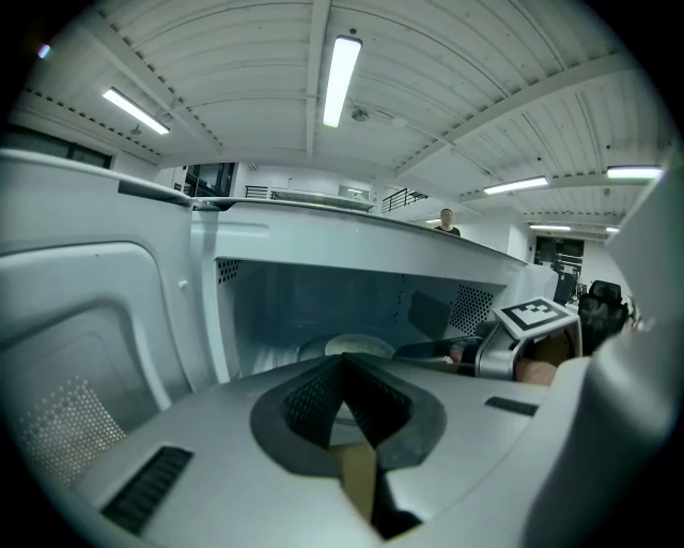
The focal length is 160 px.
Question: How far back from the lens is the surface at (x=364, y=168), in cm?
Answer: About 306.7 centimeters.

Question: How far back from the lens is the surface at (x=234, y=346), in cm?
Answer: About 11.9 centimeters.

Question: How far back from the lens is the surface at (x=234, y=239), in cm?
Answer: About 8.4 centimeters.

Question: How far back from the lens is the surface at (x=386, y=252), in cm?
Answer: About 10.2 centimeters.

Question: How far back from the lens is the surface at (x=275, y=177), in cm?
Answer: About 446.1 centimeters.

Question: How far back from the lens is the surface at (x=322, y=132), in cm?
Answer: About 214.4 centimeters.

